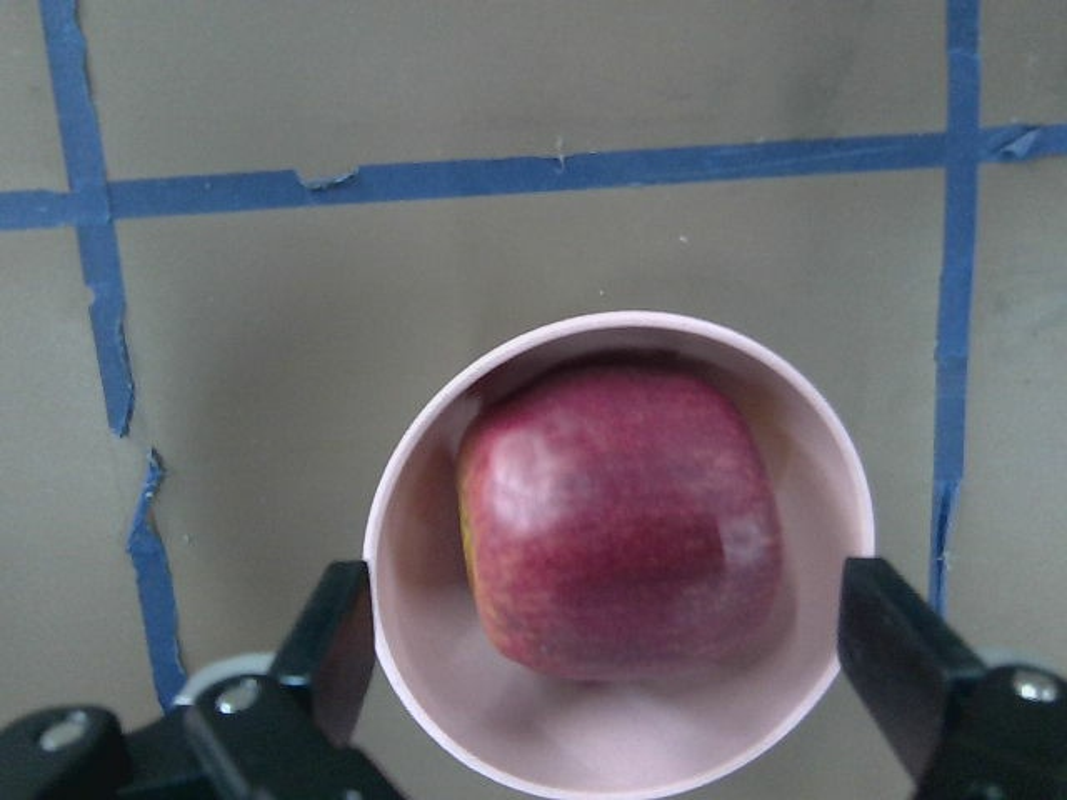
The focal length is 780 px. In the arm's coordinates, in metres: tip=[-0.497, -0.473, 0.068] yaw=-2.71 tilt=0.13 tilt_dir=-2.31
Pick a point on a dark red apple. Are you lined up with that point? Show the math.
Dark red apple: at (621, 517)
Going straight down, the gripper lands at: (601, 583)
Gap right in the picture ≈ 0.004 m
Gap up in the picture ≈ 0.014 m
Picture right, in the arm's axes = (cos(yaw), sin(yaw)) = (cos(-2.71), sin(-2.71)) = (-0.908, -0.418)
Picture up, in the arm's axes = (-sin(yaw), cos(yaw)) = (0.418, -0.908)
Move = gap right * picture right + gap up * picture up = 0.004 * (-0.908, -0.418) + 0.014 * (0.418, -0.908) = (0.002, -0.014) m
Target = tip + move = (-0.497, -0.473) + (0.002, -0.014) = (-0.495, -0.487) m
Length of the move = sqrt(0.002^2 + (-0.014)^2) = 0.014 m
Lined up (within 0.02 m)? 0.014 < 0.02, so yes
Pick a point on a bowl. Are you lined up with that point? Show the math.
Bowl: at (551, 737)
Going straight down, the gripper lands at: (601, 583)
Gap right in the picture ≈ -0.008 m
Gap up in the picture ≈ -0.055 m
Picture right, in the arm's axes = (cos(yaw), sin(yaw)) = (cos(-2.71), sin(-2.71)) = (-0.908, -0.418)
Picture up, in the arm's axes = (-sin(yaw), cos(yaw)) = (0.418, -0.908)
Move = gap right * picture right + gap up * picture up = -0.008 * (-0.908, -0.418) + (-0.055) * (0.418, -0.908) = (-0.016, 0.053) m
Target = tip + move = (-0.497, -0.473) + (-0.016, 0.053) = (-0.513, -0.420) m
Length of the move = sqrt((-0.016)^2 + 0.053^2) = 0.055 m
Lined up (within 0.02 m)? 0.055 >= 0.02, so no
